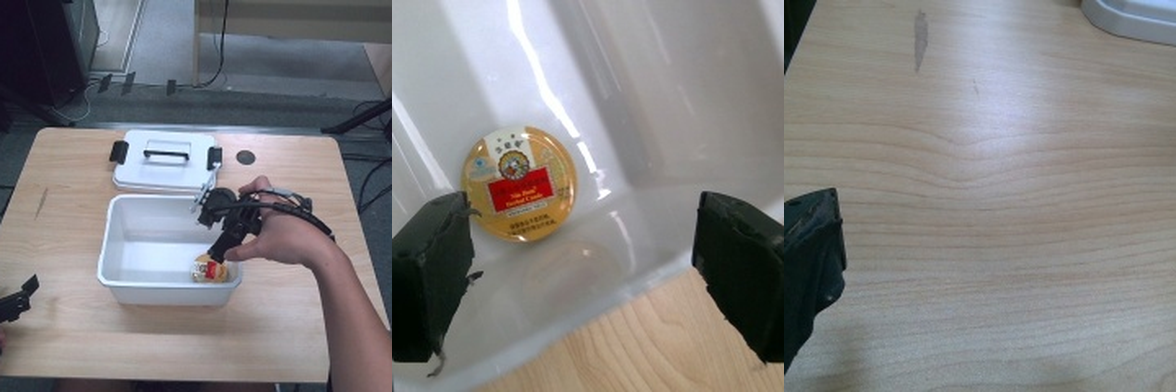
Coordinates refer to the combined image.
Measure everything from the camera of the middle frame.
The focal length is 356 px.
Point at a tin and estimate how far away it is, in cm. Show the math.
Location: (520, 182)
Opposite edges: (519, 126), (519, 241)
Size in the image = 241 - 126 = 115 px
Actual size ~ 7.0 cm
Depth = focal length * actual size / size in the image = 356 * 7.0 / 115 = 21.7 cm
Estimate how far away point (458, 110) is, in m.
0.23
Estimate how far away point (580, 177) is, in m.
0.24
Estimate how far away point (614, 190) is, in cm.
24.6
